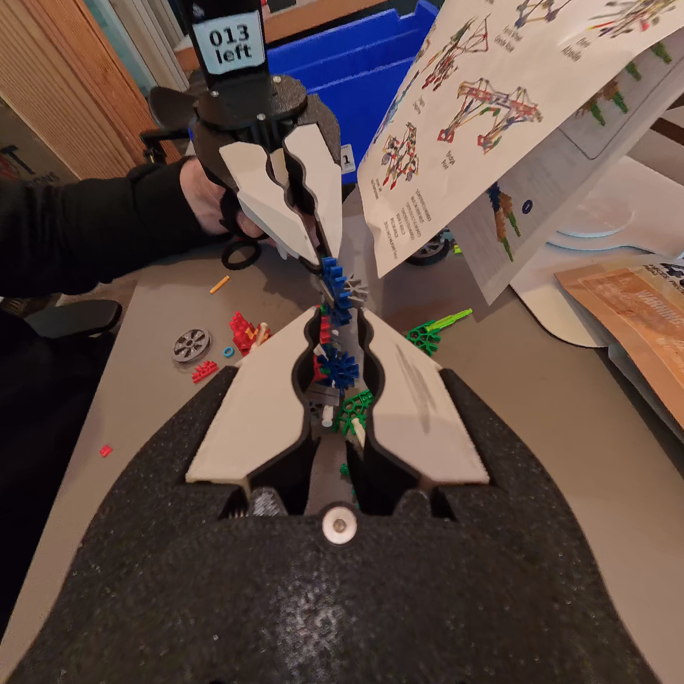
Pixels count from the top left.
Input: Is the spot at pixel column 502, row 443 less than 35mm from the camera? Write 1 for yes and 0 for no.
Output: 0
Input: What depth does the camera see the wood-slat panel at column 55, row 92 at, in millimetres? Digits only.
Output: 531
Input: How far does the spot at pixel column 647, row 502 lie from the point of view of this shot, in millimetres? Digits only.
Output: 142
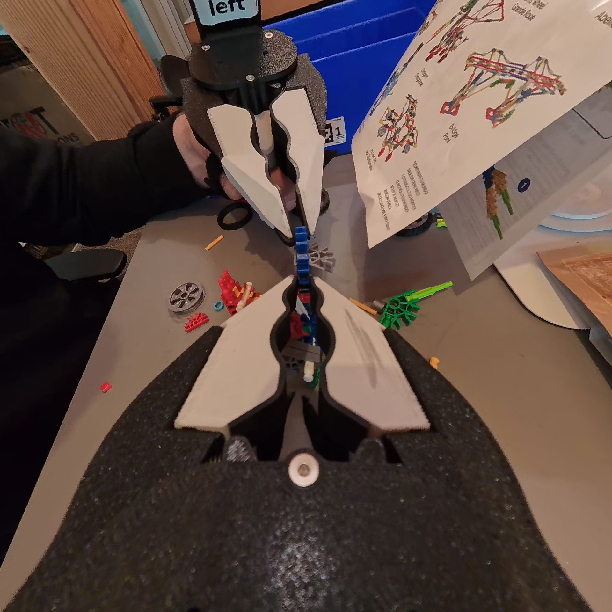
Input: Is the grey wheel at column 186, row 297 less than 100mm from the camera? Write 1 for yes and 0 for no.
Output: 0
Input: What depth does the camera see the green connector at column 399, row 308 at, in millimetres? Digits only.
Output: 195
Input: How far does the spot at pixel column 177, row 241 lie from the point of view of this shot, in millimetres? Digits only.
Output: 317
